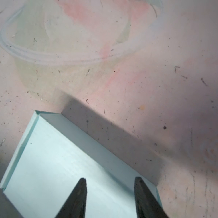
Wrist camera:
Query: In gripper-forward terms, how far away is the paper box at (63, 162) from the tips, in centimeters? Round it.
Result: about 3 centimetres
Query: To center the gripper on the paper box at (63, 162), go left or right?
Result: left
